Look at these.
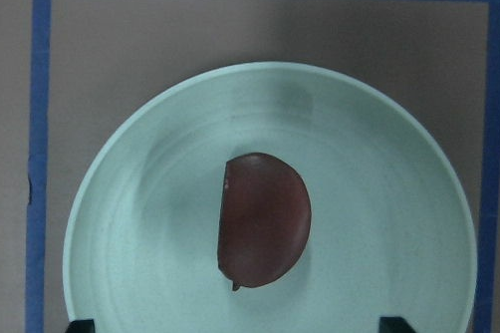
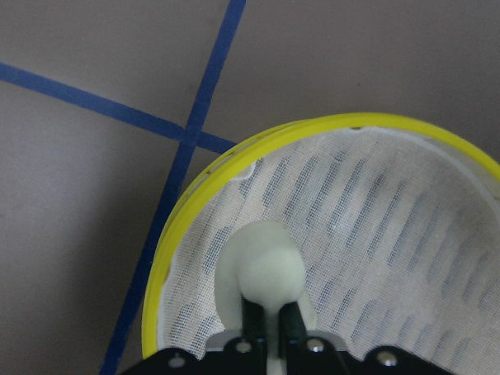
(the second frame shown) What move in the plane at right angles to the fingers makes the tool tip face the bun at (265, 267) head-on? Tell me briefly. That's 0.2 cm to the left and 2.4 cm up.
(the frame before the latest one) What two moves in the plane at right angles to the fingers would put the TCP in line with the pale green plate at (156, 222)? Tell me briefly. Move 3.5 cm to the left and 1.7 cm up.
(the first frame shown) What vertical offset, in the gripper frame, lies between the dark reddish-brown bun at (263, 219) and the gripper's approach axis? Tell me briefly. I'd say 2.7 cm up.
